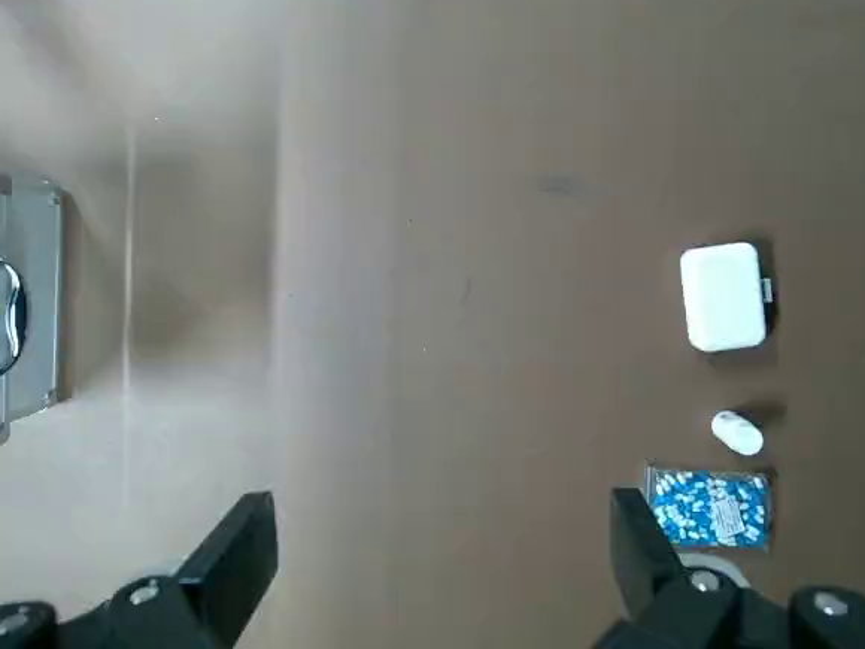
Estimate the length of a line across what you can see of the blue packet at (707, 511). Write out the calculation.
Physical size ≈ 8.2 cm
Edge pixels: (705, 546), (710, 471)
Size in pixels = sqrt((710 - 705)^2 + (546 - 471)^2) = 75 px
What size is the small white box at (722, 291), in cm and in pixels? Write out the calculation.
Physical size ≈ 10.9 cm
Edge pixels: (717, 245), (730, 350)
Size in pixels = sqrt((730 - 717)^2 + (350 - 245)^2) = 106 px
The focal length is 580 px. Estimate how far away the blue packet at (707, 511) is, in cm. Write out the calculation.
Depth = focal length * physical size / size in pixels = 580 * 8.2 / 75 = 63.4 cm
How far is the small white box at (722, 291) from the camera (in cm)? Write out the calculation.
Depth = focal length * physical size / size in pixels = 580 * 10.9 / 106 = 59.6 cm
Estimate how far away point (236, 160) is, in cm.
62.5
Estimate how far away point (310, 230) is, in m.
0.628
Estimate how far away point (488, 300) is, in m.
0.628
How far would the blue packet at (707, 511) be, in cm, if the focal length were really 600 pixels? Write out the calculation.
Depth = focal length * physical size / size in pixels = 600 * 8.2 / 75 = 65.6 cm
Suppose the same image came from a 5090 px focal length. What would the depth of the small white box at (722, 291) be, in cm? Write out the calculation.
Depth = focal length * physical size / size in pixels = 5090 * 10.9 / 106 = 523.4 cm
